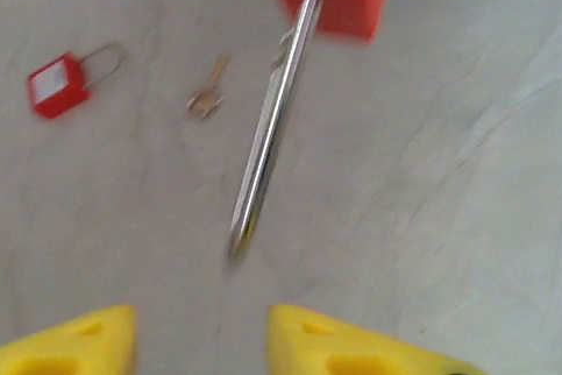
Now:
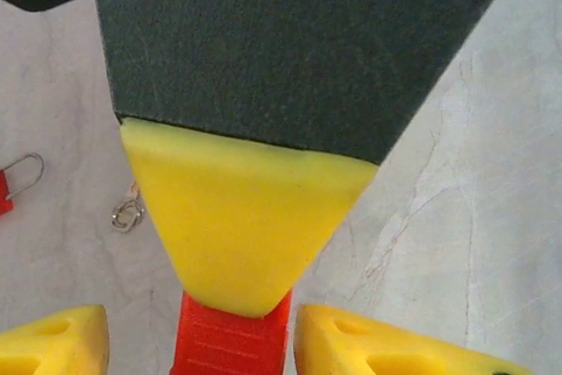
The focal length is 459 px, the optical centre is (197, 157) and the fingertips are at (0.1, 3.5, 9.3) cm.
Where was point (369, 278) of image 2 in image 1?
[457, 170]
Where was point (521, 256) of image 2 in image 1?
out of view
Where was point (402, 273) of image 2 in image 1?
[495, 165]
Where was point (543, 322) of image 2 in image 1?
out of view
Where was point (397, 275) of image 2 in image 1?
[489, 167]
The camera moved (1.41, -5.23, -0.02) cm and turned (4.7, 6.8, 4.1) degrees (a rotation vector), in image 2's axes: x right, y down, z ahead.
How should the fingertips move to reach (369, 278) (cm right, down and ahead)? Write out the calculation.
Same point in image 1: (457, 170)
Lens distortion: small
Without the rotation = (457, 170) rotated by (-4.7, -6.8, -4.1) degrees = (392, 190)
Disparity in y = 190 - 278 = -88 px
Pixels from centre = 190 - 157 = 33 px
Depth = (focal length * move down - pixels from centre * move ahead) / disparity = (459 * (-5.23) - 33 * (-0.02)) / (-88) = (-2400.57 - (-0.66)) / (-88) = -2399.91 / (-88) = 27.3 cm
Right of the camera = (x - centre x) * depth / focal length = (369 - 197) * 27.3 / 459 = 10.2 cm
Down from the camera = (y - centre y) * depth / focal length = (278 - 157) * 27.3 / 459 = 7.2 cm
From the fingertips = (right, down, depth) - fingertips = (10.2, 7.2, 27.3) - (0.1, 3.5, 9.3) = (10.1, 3.7, 18.0) cm
Between the fingers? no
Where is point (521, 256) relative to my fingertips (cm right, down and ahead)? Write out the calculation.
Same point in image 1: out of view, so can't triangulate
Depth ≈ 24.7 cm
Right of the camera ≈ 17.7 cm
Down from the camera ≈ 5.4 cm
From the fingertips = (right, down, depth) - fingertips = (17.7, 5.4, 24.7) - (0.1, 3.5, 9.3) = (17.6, 1.9, 15.4) cm
Between the fingers? no
